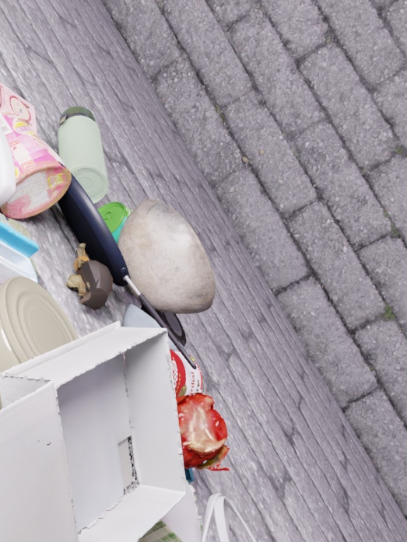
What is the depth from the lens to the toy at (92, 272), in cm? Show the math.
Edges: (82, 243), (98, 309)
Real size parallel to the image plane ~ 9.0 cm
Apparent size = sqrt((98 - 82)**2 + (309 - 243)**2) = 68 px
Focal length ~ 710 px
Depth = focal length * real size / apparent size = 710 * 9.0 / 68 = 94.0 cm
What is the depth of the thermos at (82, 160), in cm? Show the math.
Edges: (74, 106), (94, 203)
Real size parallel to the image plane ~ 16.8 cm
Apparent size = sqrt((94 - 74)**2 + (203 - 106)**2) = 99 px
Depth = focal length * real size / apparent size = 710 * 16.8 / 99 = 120.5 cm
